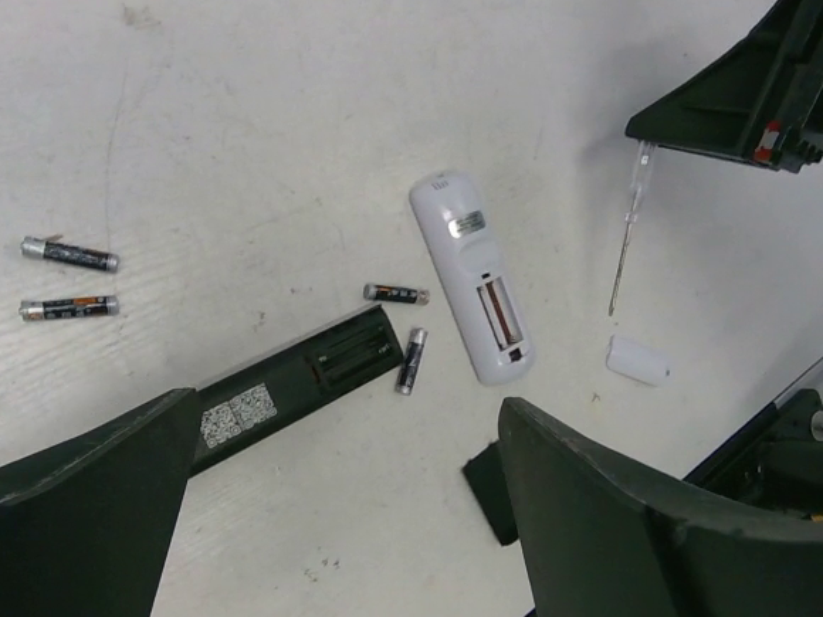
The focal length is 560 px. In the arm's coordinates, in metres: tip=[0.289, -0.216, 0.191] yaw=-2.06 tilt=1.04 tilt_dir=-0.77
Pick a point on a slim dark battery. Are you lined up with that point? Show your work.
Slim dark battery: at (417, 336)
Going straight down, the gripper lands at: (230, 398)
Gap right in the picture ≈ 0.117 m
Gap up in the picture ≈ 0.038 m
Picture right, in the arm's axes = (cos(yaw), sin(yaw)) = (cos(-2.06), sin(-2.06)) = (-0.470, -0.883)
Picture up, in the arm's axes = (-sin(yaw), cos(yaw)) = (0.883, -0.470)
Move = gap right * picture right + gap up * picture up = 0.117 * (-0.470, -0.883) + 0.038 * (0.883, -0.470) = (-0.021, -0.121) m
Target = tip + move = (0.289, -0.216) + (-0.021, -0.121) = (0.268, -0.337) m
Length of the move = sqrt((-0.021)^2 + (-0.121)^2) = 0.123 m
Lined up (within 0.02 m)? 0.123 >= 0.02, so no
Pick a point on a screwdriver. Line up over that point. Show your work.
Screwdriver: at (644, 158)
Going straight down, the gripper lands at: (230, 398)
Gap right in the picture ≈ 0.329 m
Gap up in the picture ≈ 0.195 m
Picture right, in the arm's axes = (cos(yaw), sin(yaw)) = (cos(-2.06), sin(-2.06)) = (-0.470, -0.883)
Picture up, in the arm's axes = (-sin(yaw), cos(yaw)) = (0.883, -0.470)
Move = gap right * picture right + gap up * picture up = 0.329 * (-0.470, -0.883) + 0.195 * (0.883, -0.470) = (0.018, -0.382) m
Target = tip + move = (0.289, -0.216) + (0.018, -0.382) = (0.307, -0.598) m
Length of the move = sqrt(0.018^2 + (-0.382)^2) = 0.382 m
Lined up already (within 0.02 m)? 0.382 >= 0.02, so no
